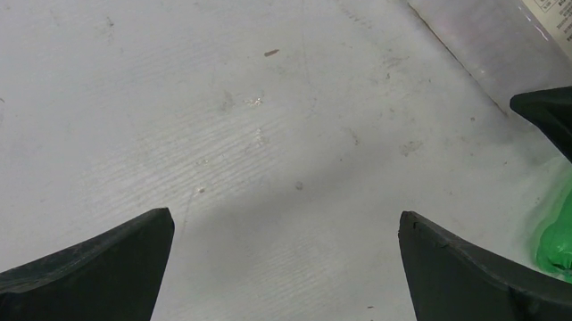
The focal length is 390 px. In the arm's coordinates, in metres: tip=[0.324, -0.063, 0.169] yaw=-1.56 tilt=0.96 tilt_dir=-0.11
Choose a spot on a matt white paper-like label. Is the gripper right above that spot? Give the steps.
Matt white paper-like label: pixel (563, 3)
Going straight down, the gripper lands at: (259, 209)
Gap right in the picture ~ 0.204 m
Gap up in the picture ~ 0.144 m
Picture right, in the arm's axes = (cos(yaw), sin(yaw)) = (cos(-1.56), sin(-1.56)) = (0.011, -1.000)
Picture up, in the arm's axes = (-sin(yaw), cos(yaw)) = (1.000, 0.011)
Move = gap right * picture right + gap up * picture up = 0.204 * (0.011, -1.000) + 0.144 * (1.000, 0.011) = (0.146, -0.202) m
New position = tip + move = (0.324, -0.063) + (0.146, -0.202) = (0.470, -0.265) m
Distance to move = sqrt(0.146**2 + (-0.202)**2) = 0.249 m
Lined up (within 0.02 m)? 0.249 >= 0.02, so no
